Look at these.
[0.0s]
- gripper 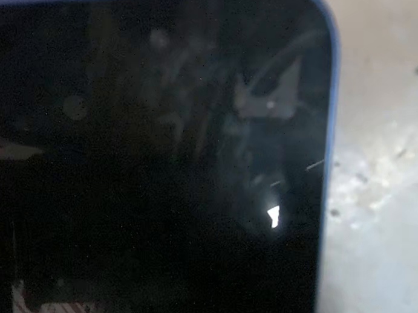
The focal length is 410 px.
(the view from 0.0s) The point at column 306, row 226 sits 82 millimeters from the camera.
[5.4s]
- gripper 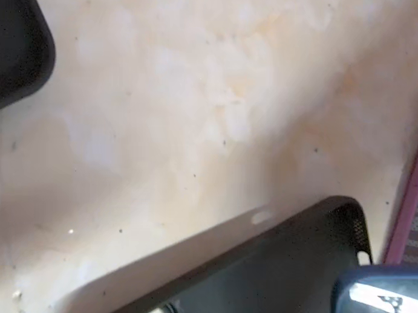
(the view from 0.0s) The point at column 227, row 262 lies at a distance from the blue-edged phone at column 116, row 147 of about 31 millimeters.
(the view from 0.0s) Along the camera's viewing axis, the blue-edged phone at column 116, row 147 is 71 millimeters out.
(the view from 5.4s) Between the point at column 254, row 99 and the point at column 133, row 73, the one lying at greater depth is the point at column 254, row 99.
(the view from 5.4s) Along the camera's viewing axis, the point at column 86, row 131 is 135 millimeters out.
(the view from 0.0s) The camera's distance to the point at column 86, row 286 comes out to 79 millimeters.
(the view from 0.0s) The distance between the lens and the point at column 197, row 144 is 74 millimeters.
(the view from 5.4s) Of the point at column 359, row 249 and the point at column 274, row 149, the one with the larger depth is the point at column 359, row 249.
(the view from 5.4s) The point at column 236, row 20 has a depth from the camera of 176 millimeters.
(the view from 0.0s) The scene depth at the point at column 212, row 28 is 68 millimeters.
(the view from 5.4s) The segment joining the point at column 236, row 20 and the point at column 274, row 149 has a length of 54 millimeters.
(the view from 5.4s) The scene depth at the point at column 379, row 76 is 234 millimeters.
